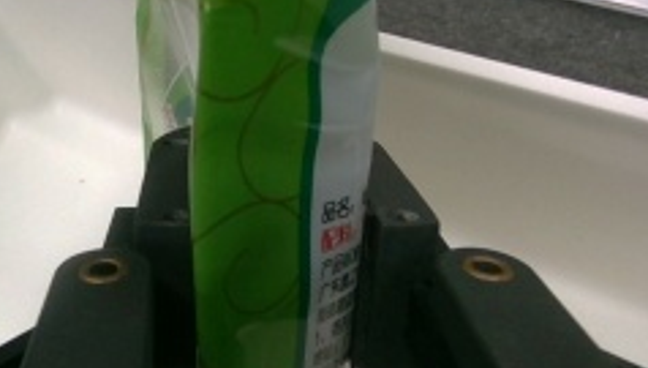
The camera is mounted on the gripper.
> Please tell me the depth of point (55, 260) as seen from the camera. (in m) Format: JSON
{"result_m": 0.203}
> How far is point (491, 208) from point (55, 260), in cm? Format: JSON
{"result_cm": 14.6}
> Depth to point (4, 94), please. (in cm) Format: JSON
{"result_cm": 21.2}
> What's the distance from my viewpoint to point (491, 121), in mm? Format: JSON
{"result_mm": 140}
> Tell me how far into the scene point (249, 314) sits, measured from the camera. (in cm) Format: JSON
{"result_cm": 7.6}
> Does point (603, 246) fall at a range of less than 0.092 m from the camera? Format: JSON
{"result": false}
